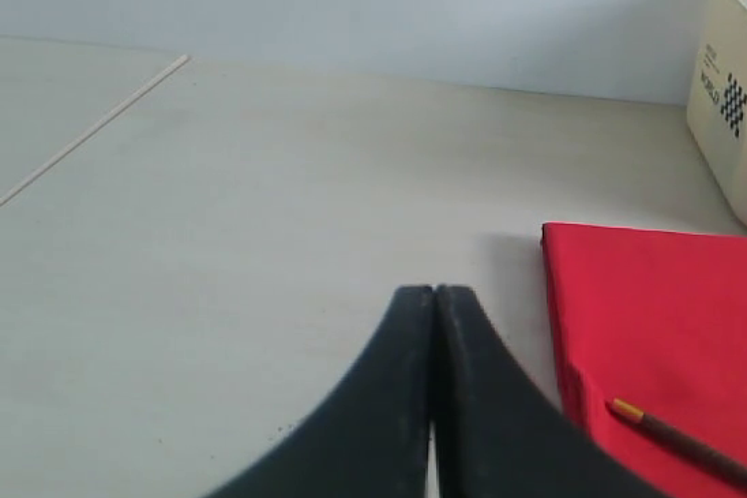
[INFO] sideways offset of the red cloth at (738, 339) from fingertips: Right by 17cm
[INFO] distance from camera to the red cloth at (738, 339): 37cm
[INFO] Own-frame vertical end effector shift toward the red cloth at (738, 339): Down
